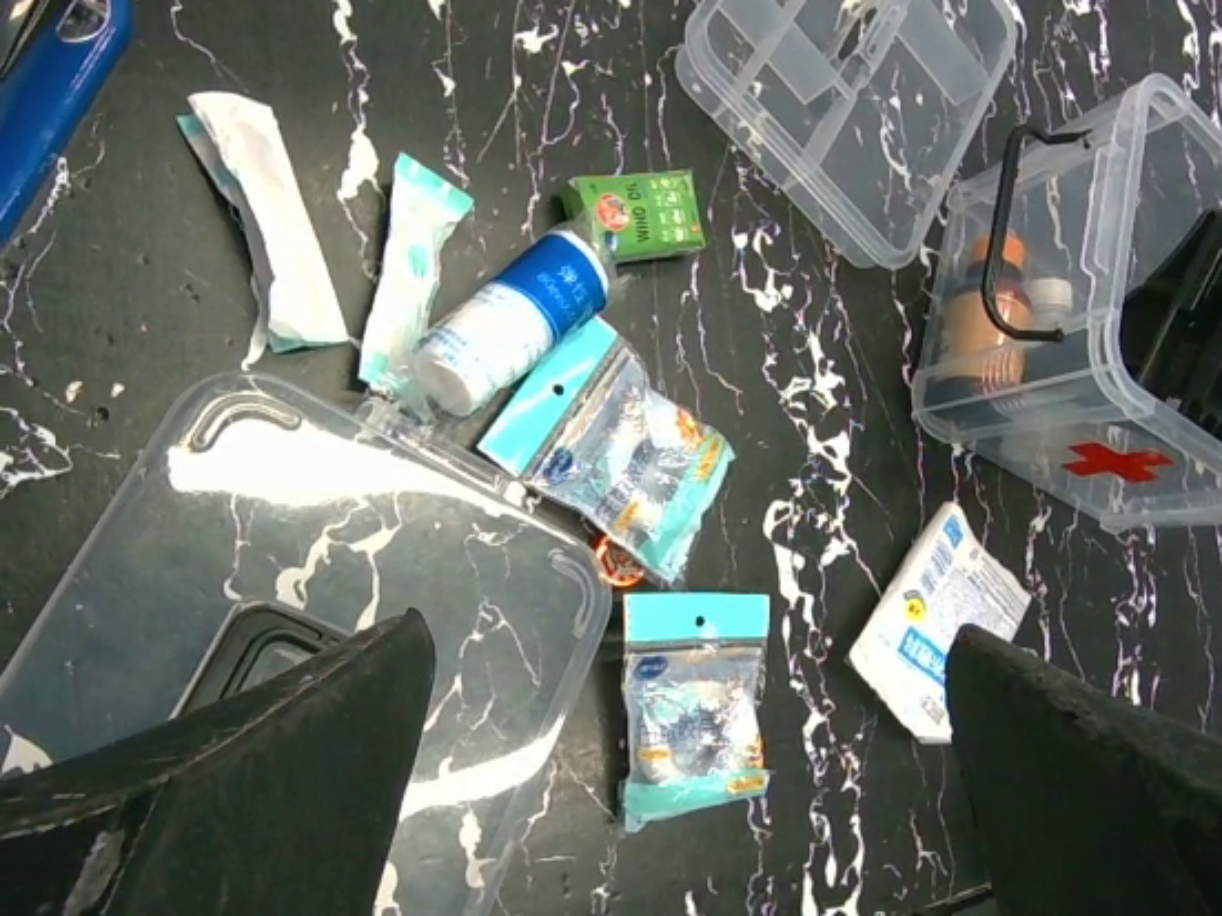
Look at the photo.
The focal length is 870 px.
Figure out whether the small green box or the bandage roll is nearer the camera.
The bandage roll.
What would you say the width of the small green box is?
3.4 cm.
